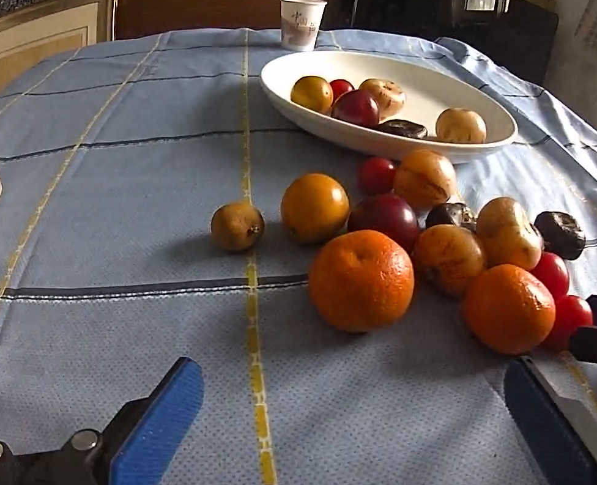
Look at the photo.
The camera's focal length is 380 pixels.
the spot at pixel (482, 203) distance from lens (centimeters):
26.4
the spot at pixel (197, 90) to the spot at pixel (493, 306) straight line (centimeters):
36.7
camera depth of the spot at pixel (493, 306) (centimeters):
14.8
proximity winner the spot at pixel (157, 411) vs the spot at pixel (197, 90):
spot at pixel (157, 411)
depth reading for the spot at pixel (557, 133) (centimeters):
40.5
the spot at pixel (188, 325) depth from viewpoint (centimeters):
17.0
the spot at pixel (517, 101) distance from viewpoint (centimeters):
48.1
